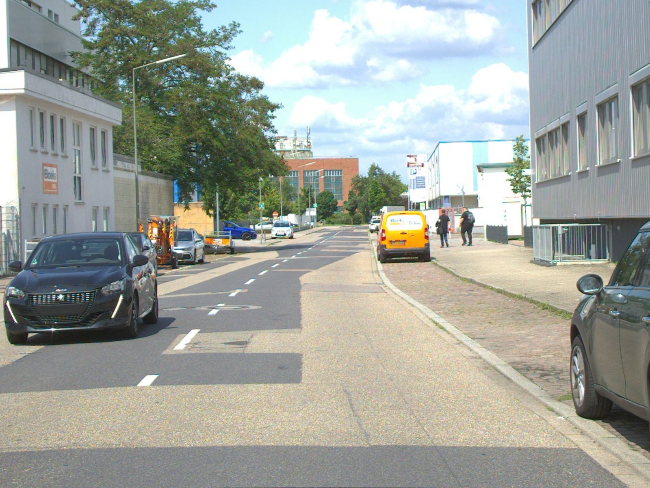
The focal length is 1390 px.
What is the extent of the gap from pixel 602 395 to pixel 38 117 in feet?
117

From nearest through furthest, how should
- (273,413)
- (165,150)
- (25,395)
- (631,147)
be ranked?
(273,413), (25,395), (631,147), (165,150)

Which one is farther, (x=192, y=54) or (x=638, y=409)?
(x=192, y=54)

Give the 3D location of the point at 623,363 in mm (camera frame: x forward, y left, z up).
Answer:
(9568, -2049, -817)

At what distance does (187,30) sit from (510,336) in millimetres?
57482

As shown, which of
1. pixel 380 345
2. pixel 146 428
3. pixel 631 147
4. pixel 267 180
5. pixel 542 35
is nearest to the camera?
pixel 146 428

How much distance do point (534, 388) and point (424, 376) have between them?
1.27m

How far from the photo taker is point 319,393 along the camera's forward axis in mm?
12178

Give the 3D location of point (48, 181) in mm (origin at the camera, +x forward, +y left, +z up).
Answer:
(45085, 8948, 2027)

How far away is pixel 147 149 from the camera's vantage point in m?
66.1

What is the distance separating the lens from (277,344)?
1728cm

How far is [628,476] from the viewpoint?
28.7ft

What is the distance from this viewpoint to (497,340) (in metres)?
18.3

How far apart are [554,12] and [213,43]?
2636 cm

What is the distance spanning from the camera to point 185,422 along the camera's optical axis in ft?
34.7

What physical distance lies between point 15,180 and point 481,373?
30.8m

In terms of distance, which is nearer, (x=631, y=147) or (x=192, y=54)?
(x=631, y=147)

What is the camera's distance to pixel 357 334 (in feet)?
62.3

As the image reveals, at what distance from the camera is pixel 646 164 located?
30319 mm

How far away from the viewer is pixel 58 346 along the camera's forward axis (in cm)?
1807

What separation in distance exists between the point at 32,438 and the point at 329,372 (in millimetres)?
4787

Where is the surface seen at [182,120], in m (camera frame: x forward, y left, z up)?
(72.28, 7.40, 6.39)

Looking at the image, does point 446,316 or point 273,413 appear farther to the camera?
point 446,316
